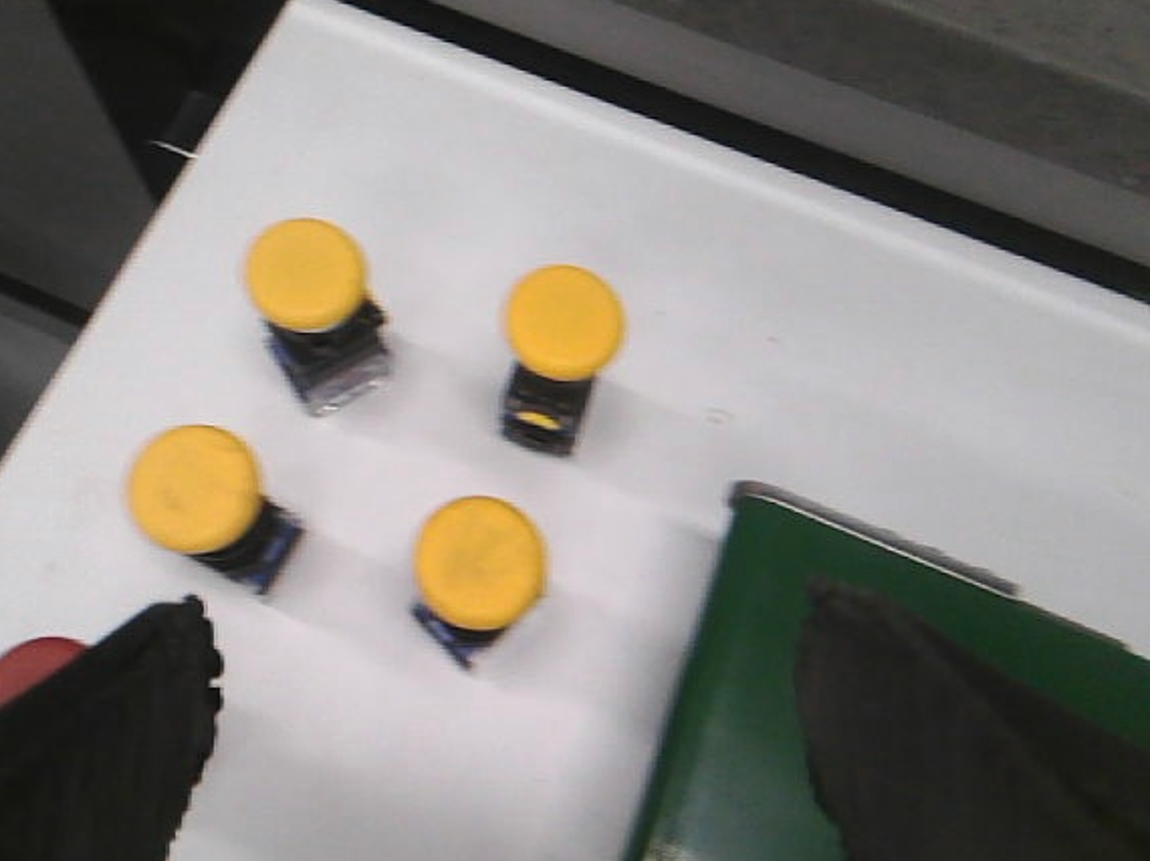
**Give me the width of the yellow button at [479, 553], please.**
About 36 mm.

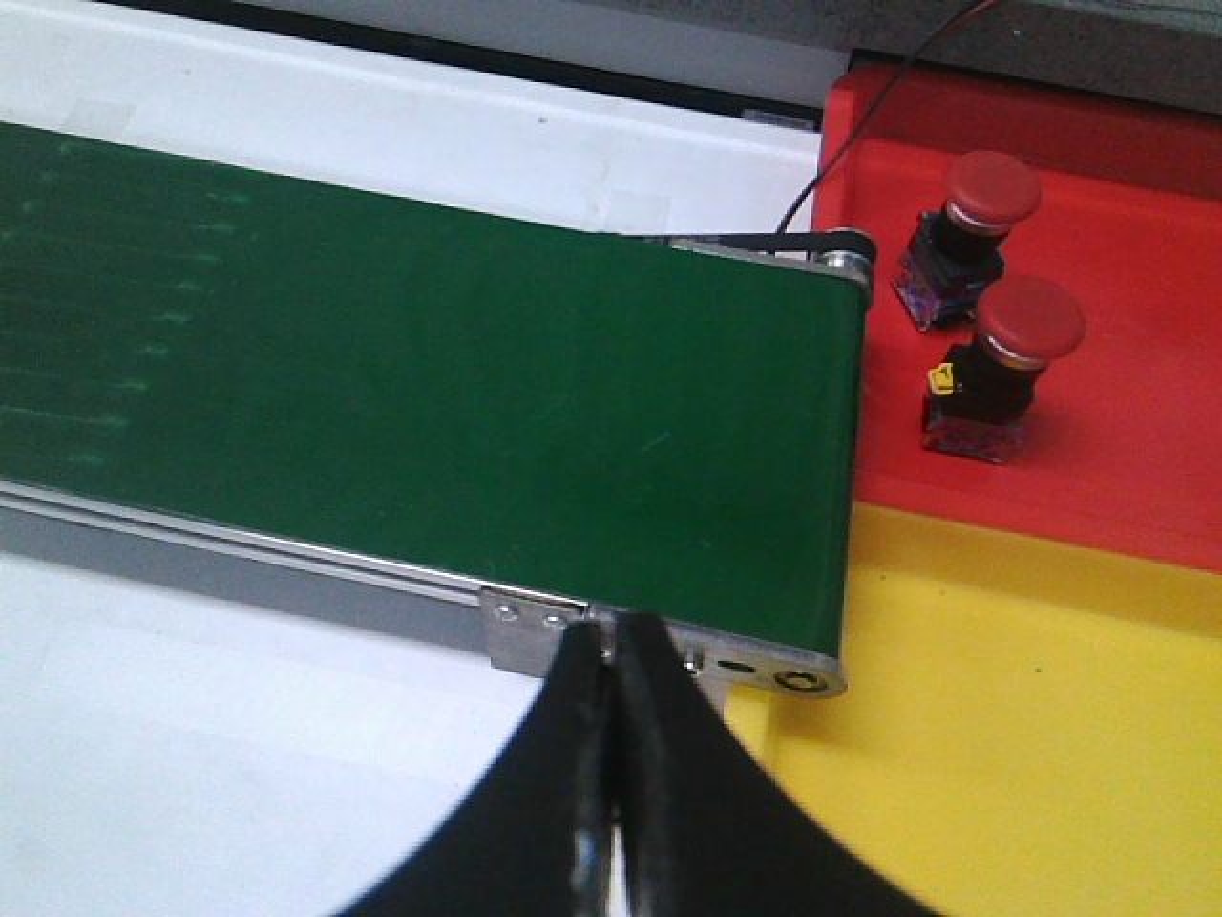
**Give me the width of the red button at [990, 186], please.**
About 36 mm.

